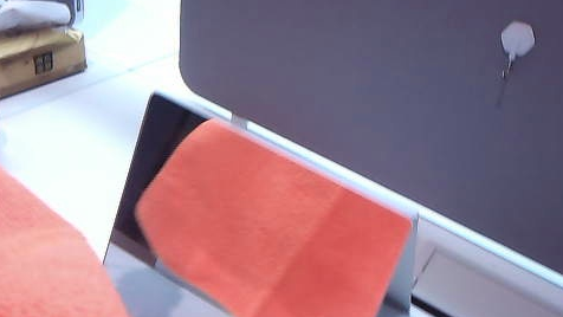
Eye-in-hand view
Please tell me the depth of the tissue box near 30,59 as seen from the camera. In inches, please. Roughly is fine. It's about 27 in away.
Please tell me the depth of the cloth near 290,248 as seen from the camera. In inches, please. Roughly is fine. It's about 13 in away.
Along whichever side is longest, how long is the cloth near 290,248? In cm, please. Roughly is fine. It measures roughly 17 cm.
